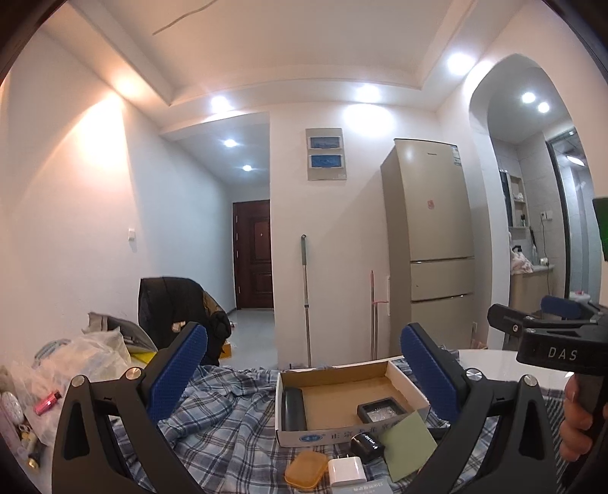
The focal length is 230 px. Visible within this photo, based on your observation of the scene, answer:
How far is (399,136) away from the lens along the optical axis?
1.842 meters

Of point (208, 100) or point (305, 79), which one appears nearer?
point (305, 79)

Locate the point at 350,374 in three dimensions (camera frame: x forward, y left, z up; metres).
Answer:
(0.447, -0.100, -0.250)

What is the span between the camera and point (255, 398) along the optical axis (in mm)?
382

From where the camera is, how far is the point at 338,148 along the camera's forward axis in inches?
73.28

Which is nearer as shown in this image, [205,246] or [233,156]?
[233,156]

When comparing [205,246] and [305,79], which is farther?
[205,246]

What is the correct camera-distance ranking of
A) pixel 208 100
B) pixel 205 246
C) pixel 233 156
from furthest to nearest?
1. pixel 205 246
2. pixel 233 156
3. pixel 208 100

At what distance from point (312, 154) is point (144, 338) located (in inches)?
71.93

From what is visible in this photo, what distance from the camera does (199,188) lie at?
10.218ft

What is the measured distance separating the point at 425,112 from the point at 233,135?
2178mm

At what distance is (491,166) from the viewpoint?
4.483ft

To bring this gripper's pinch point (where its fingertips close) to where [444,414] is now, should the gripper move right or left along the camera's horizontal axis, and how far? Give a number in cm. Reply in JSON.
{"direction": "right", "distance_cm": 5.2}

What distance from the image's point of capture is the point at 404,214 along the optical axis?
54.79 inches

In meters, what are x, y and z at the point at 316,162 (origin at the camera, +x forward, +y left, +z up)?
(1.871, -0.110, 0.795)

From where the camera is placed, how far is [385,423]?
0.869 ft

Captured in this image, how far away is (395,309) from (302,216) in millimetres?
1039

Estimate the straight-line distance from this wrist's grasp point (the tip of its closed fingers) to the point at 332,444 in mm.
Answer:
276

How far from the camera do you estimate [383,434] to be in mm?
255

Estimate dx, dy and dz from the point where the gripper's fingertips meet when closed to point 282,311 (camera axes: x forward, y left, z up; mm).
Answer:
(1719, 171, -407)

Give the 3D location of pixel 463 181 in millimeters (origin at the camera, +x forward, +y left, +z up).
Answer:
(1308, -1128, 531)

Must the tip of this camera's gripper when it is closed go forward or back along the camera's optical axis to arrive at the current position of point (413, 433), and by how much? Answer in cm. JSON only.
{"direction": "forward", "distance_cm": 9.0}

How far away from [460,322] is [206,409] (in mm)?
1616

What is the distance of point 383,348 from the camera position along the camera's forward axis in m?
1.783

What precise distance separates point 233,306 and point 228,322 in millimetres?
3050

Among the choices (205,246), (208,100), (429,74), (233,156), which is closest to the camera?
(429,74)

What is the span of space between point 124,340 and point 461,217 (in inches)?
72.48
